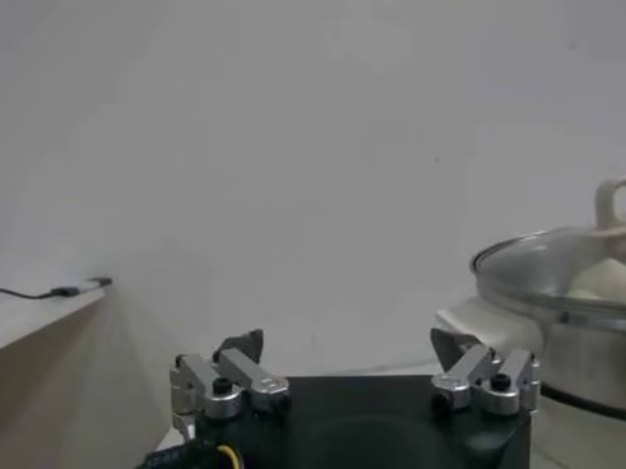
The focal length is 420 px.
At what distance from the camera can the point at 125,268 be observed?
0.670 meters

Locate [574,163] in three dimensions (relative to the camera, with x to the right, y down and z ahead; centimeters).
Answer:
(40.4, -10.9, 63.0)

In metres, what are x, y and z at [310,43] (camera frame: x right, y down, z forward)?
(-0.003, -0.282, 0.623)

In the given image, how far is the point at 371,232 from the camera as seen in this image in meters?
0.653

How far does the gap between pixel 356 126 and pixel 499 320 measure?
41.5 centimetres

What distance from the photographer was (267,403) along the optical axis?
15.2 centimetres

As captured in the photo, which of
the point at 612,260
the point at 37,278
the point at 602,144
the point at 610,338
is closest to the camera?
the point at 610,338

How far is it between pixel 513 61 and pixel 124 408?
0.827 metres

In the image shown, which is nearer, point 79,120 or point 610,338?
point 610,338

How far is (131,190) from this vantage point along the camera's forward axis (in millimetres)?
655

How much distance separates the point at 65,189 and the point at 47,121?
10.4 cm

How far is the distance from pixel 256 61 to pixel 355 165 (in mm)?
212

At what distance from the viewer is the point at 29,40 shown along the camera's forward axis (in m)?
0.632

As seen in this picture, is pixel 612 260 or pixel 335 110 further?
pixel 335 110

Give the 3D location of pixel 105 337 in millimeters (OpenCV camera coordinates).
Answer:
(-336, 166, 684)

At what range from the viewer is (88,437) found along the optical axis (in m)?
0.706

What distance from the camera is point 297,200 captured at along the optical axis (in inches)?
25.59

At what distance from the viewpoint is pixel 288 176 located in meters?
0.646

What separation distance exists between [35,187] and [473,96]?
0.688 meters

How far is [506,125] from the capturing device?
0.628 meters

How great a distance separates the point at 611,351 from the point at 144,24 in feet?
2.253

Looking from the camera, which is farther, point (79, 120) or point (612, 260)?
point (79, 120)

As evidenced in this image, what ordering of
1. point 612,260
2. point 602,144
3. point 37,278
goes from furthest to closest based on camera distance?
point 37,278 → point 602,144 → point 612,260
